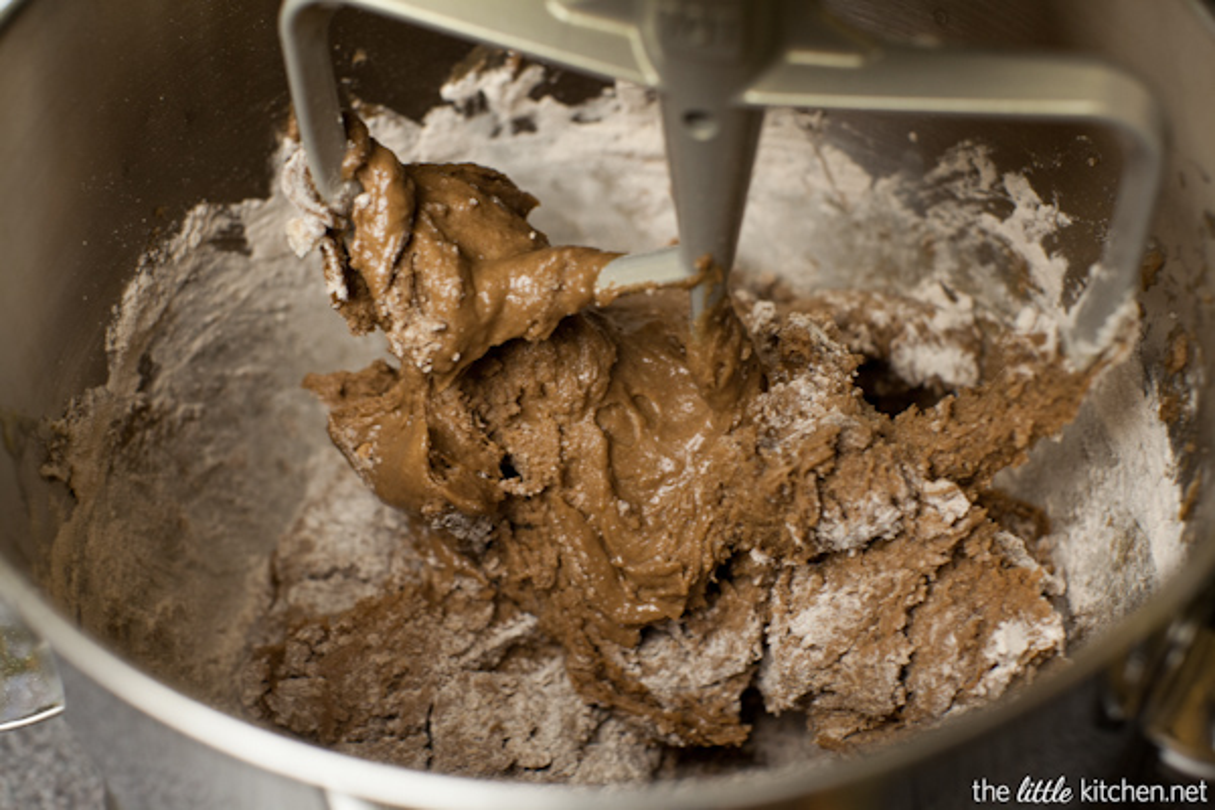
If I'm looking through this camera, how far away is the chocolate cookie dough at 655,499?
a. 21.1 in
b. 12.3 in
b
